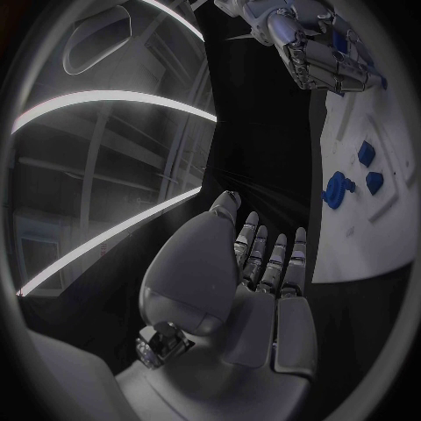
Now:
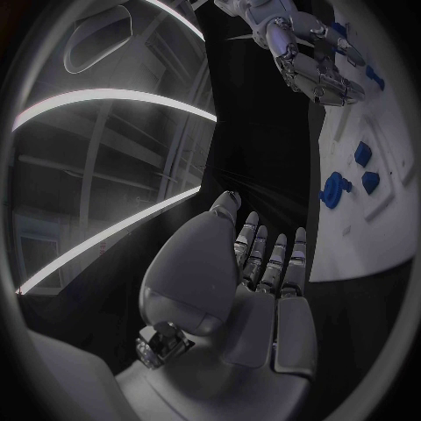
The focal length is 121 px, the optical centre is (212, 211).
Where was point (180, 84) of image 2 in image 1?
[180, 85]
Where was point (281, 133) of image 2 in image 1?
[282, 133]
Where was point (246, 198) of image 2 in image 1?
[246, 198]
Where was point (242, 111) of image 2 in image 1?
[242, 111]
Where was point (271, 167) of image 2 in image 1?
[272, 167]
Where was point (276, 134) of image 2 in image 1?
[277, 134]
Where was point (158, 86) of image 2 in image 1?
[158, 87]
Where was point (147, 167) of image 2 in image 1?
[148, 168]
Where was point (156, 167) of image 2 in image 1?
[157, 168]
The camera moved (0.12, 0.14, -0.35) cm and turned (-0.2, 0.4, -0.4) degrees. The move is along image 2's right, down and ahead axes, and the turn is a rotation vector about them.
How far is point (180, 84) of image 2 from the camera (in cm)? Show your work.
Match in image 1: (180, 85)
Lens distortion: too large to triangulate
Estimated depth ≈ 193.9 cm
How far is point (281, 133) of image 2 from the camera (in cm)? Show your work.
Match in image 1: (282, 133)
Lens distortion: too large to triangulate
Estimated depth ≈ 98.7 cm
